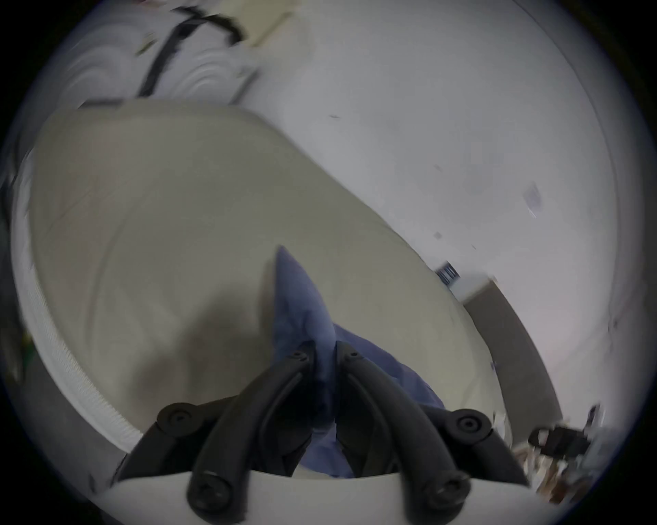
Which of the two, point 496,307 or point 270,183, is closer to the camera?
point 270,183

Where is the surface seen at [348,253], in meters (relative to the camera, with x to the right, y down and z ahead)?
(0.047, -0.025, 0.465)

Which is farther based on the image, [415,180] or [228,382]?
[415,180]

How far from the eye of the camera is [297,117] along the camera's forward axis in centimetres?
94.3

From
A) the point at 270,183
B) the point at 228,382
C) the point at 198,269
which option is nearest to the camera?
the point at 228,382

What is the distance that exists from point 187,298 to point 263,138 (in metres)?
0.764

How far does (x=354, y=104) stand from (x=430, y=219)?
0.837m

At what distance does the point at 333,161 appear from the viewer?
3.427 ft

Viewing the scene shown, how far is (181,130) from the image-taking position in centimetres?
32.6

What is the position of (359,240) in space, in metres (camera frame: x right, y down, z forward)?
(0.090, -0.067, 0.571)

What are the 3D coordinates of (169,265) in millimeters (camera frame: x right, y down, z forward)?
(-176, 2, 167)

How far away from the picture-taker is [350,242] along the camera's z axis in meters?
0.518

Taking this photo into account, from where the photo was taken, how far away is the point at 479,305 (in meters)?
1.093

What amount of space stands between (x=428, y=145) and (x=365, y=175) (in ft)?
1.398

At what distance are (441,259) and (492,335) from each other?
62.6 cm

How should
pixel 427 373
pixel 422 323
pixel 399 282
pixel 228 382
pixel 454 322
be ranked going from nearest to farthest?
pixel 228 382, pixel 427 373, pixel 422 323, pixel 399 282, pixel 454 322

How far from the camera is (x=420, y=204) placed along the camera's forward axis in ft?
3.512

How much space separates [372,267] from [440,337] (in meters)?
0.323

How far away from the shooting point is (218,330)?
16.6 centimetres

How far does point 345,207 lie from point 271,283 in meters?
0.560

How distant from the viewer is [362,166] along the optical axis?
1028mm

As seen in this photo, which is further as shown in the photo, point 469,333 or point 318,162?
point 318,162

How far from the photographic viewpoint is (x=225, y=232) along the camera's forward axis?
25.3 cm
